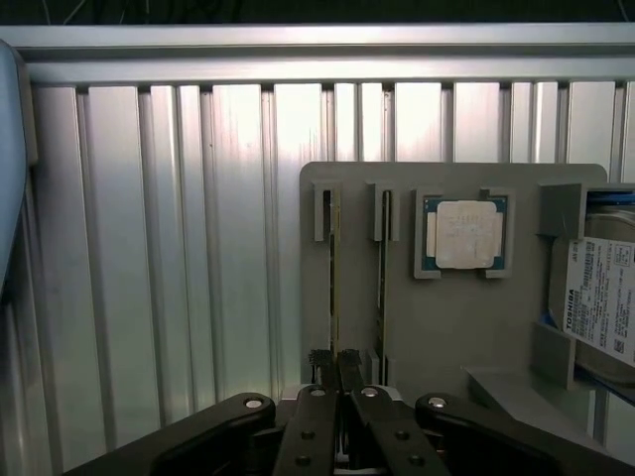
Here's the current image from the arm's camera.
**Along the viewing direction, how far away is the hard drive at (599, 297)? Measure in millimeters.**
approximately 215 millimeters

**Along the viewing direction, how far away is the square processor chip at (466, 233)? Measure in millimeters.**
approximately 247 millimeters

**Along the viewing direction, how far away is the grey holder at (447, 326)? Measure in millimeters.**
approximately 266 millimeters

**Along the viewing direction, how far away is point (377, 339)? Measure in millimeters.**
approximately 262 millimeters

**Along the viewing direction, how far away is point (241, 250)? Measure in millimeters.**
approximately 264 millimeters

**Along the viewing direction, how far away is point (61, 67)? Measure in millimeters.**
approximately 250 millimeters

